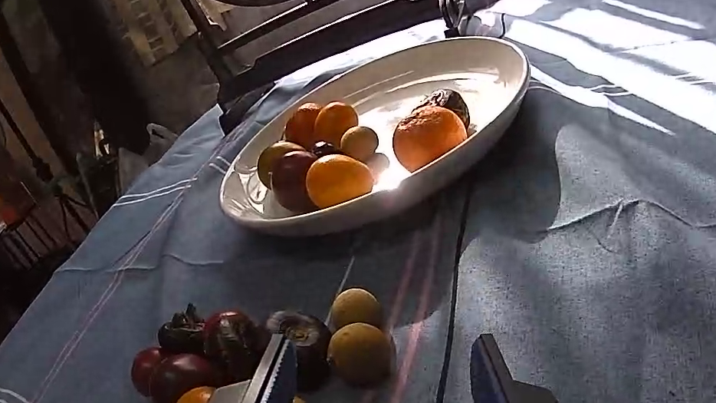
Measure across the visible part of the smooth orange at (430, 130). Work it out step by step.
Physical size ~ 4.4 cm
Edges: (395, 154), (456, 114)
Size in pixels = sqrt((456 - 395)**2 + (154 - 114)**2) = 73 px
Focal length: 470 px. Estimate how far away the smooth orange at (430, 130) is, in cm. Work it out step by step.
Depth = focal length * physical size / size in pixels = 470 * 4.4 / 73 = 28.3 cm
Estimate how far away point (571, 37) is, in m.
0.401
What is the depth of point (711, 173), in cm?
19.8
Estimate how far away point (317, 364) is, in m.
0.205
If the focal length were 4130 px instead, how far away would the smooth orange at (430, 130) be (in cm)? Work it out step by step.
Depth = focal length * physical size / size in pixels = 4130 * 4.4 / 73 = 248.9 cm
